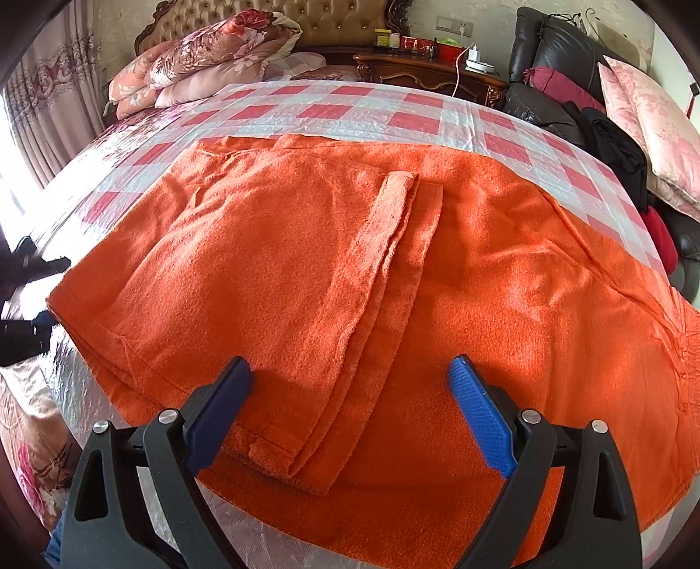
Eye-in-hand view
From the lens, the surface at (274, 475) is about 8.5 cm away.
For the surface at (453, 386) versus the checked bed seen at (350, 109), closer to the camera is the surface at (453, 386).
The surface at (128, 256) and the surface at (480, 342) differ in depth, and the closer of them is the surface at (480, 342).
